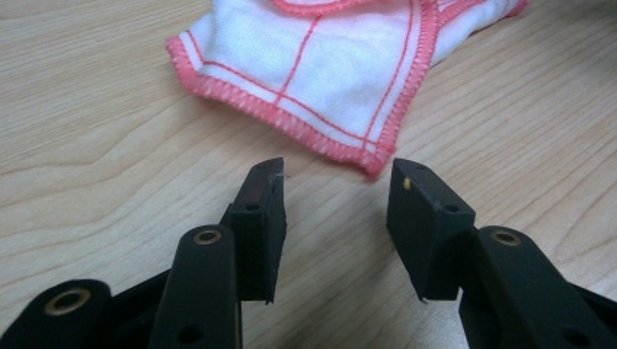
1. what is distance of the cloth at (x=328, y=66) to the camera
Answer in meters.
0.111 m
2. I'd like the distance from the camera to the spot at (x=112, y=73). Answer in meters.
0.141 m
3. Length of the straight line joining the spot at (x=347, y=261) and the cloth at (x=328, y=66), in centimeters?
6.7 cm
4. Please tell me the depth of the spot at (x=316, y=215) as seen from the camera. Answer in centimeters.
11.0 cm
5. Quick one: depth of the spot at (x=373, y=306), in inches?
3.8 in
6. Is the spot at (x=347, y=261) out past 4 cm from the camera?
yes
